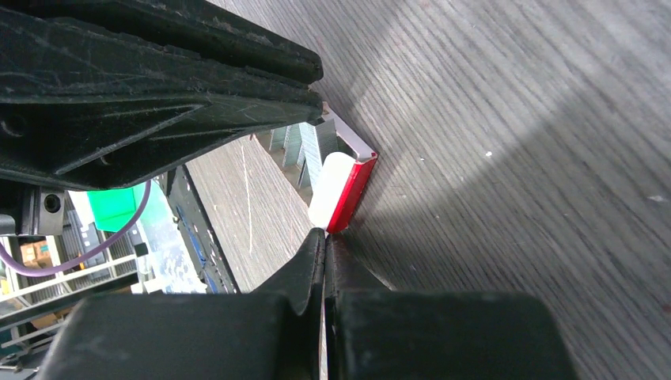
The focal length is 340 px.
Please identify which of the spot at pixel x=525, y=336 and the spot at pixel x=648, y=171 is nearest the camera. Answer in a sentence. The spot at pixel x=525, y=336 and the spot at pixel x=648, y=171 differ in depth, and the closer of them is the spot at pixel x=525, y=336.
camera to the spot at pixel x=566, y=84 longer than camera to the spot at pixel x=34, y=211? Nope.
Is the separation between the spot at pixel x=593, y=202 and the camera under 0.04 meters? Nope.
